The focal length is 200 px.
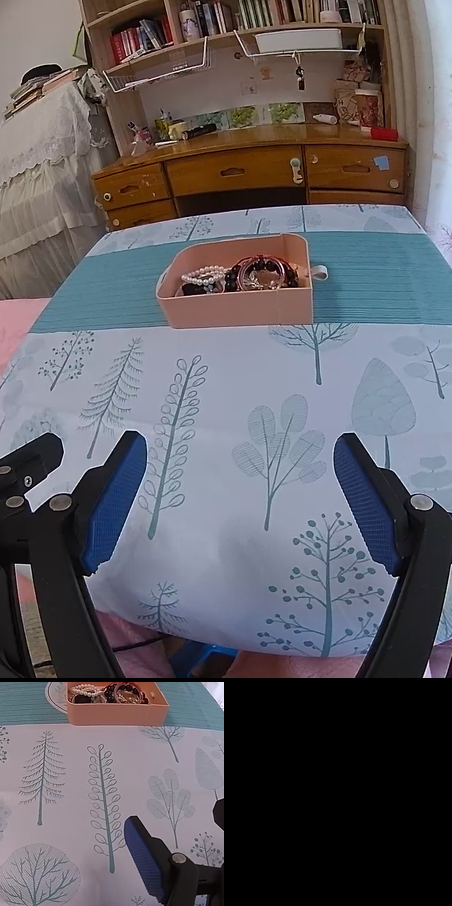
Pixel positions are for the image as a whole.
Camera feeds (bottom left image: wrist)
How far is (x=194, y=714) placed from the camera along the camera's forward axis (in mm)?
399

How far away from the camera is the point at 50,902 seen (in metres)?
0.199

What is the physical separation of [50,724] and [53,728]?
14 millimetres

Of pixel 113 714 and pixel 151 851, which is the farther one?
pixel 113 714

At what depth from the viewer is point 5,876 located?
20.1 centimetres

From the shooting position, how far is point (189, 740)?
35.4 centimetres

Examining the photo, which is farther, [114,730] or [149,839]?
[114,730]

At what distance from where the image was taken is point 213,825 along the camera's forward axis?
27.8cm

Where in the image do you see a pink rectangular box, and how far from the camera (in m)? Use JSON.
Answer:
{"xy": [156, 710], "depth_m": 0.321}

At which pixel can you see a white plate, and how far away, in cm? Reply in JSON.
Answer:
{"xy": [56, 692], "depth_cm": 36.9}

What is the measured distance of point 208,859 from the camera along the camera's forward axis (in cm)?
25.2

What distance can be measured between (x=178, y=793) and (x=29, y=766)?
0.751 feet

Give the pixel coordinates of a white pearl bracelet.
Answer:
(85, 689)

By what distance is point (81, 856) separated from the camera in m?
0.232

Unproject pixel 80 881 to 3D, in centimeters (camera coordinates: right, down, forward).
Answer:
(-3.2, 10.4, 21.7)

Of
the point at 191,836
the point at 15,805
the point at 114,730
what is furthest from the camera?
the point at 114,730

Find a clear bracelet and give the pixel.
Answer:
(127,695)

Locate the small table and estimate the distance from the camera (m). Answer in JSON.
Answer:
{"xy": [67, 768], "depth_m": 0.285}

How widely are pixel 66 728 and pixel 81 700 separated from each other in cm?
7.3

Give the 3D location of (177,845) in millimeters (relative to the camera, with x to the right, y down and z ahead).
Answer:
(92, 71, 257)

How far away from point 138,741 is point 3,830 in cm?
25.0

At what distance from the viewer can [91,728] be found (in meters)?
0.329
